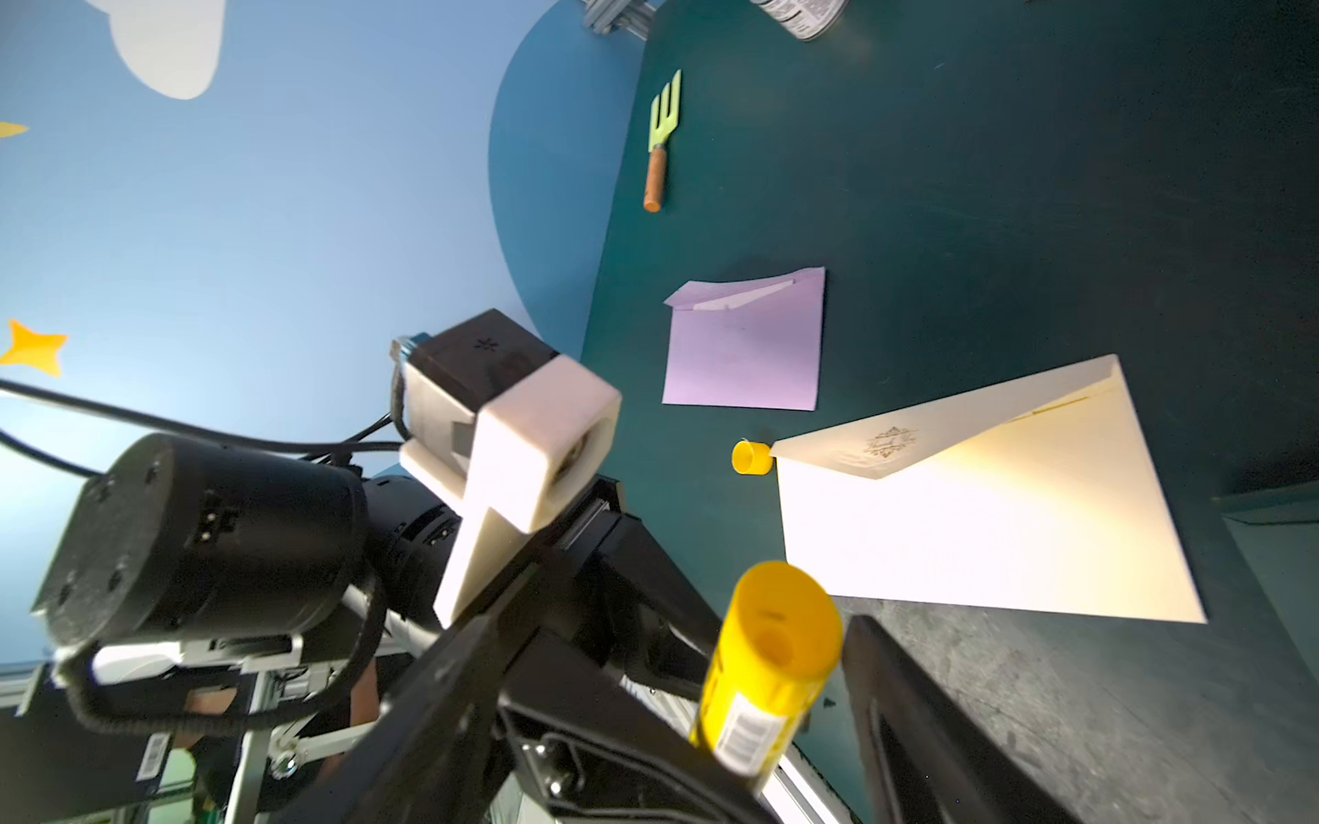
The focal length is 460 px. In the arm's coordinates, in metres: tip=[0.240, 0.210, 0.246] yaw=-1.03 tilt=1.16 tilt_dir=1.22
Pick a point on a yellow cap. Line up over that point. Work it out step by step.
Yellow cap: pixel (753, 461)
Spot straight below the gripper: (729, 646)
Gap right in the picture ~ -0.190 m, after correcting for the viewing angle (in raw pixels, the point is right of the landing spot)
Gap up in the picture ~ 0.087 m
Picture right, in the arm's axes = (cos(yaw), sin(yaw)) = (cos(-1.03), sin(-1.03)) = (0.515, -0.857)
Picture up, in the arm's axes = (-sin(yaw), cos(yaw)) = (0.857, 0.515)
Move = gap right * picture right + gap up * picture up = -0.190 * (0.515, -0.857) + 0.087 * (0.857, 0.515) = (-0.023, 0.208) m
New position = tip + move = (0.240, 0.210) + (-0.023, 0.208) = (0.217, 0.418) m
Distance to move = sqrt((-0.023)**2 + 0.208**2) = 0.209 m
Lined up to begin with (within 0.02 m)? 0.209 >= 0.02, so no
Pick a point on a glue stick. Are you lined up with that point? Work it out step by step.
Glue stick: pixel (780, 636)
Spot straight below the gripper: (729, 646)
Gap right in the picture ~ 0.010 m
Gap up in the picture ~ 0.002 m
Picture right, in the arm's axes = (cos(yaw), sin(yaw)) = (cos(-1.03), sin(-1.03)) = (0.515, -0.857)
Picture up, in the arm's axes = (-sin(yaw), cos(yaw)) = (0.857, 0.515)
Move = gap right * picture right + gap up * picture up = 0.010 * (0.515, -0.857) + 0.002 * (0.857, 0.515) = (0.007, -0.008) m
New position = tip + move = (0.240, 0.210) + (0.007, -0.008) = (0.247, 0.202) m
Distance to move = sqrt(0.007**2 + (-0.008)**2) = 0.011 m
Lined up (within 0.02 m)? 0.011 < 0.02, so yes
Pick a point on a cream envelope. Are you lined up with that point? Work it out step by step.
Cream envelope: pixel (986, 496)
Spot straight below the gripper: (729, 646)
Gap right in the picture ~ -0.031 m, after correcting for the viewing angle (in raw pixels, the point is right of the landing spot)
Gap up in the picture ~ 0.048 m
Picture right, in the arm's axes = (cos(yaw), sin(yaw)) = (cos(-1.03), sin(-1.03)) = (0.515, -0.857)
Picture up, in the arm's axes = (-sin(yaw), cos(yaw)) = (0.857, 0.515)
Move = gap right * picture right + gap up * picture up = -0.031 * (0.515, -0.857) + 0.048 * (0.857, 0.515) = (0.025, 0.051) m
New position = tip + move = (0.240, 0.210) + (0.025, 0.051) = (0.265, 0.261) m
Distance to move = sqrt(0.025**2 + 0.051**2) = 0.057 m
Lined up (within 0.02 m)? 0.057 >= 0.02, so no
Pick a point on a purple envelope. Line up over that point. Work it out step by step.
Purple envelope: pixel (744, 333)
Spot straight below the gripper: (729, 646)
Gap right in the picture ~ -0.206 m, after correcting for the viewing angle (in raw pixels, the point is right of the landing spot)
Gap up in the picture ~ 0.207 m
Picture right, in the arm's axes = (cos(yaw), sin(yaw)) = (cos(-1.03), sin(-1.03)) = (0.515, -0.857)
Picture up, in the arm's axes = (-sin(yaw), cos(yaw)) = (0.857, 0.515)
Move = gap right * picture right + gap up * picture up = -0.206 * (0.515, -0.857) + 0.207 * (0.857, 0.515) = (0.071, 0.283) m
New position = tip + move = (0.240, 0.210) + (0.071, 0.283) = (0.311, 0.493) m
Distance to move = sqrt(0.071**2 + 0.283**2) = 0.292 m
Lined up to begin with (within 0.02 m)? 0.292 >= 0.02, so no
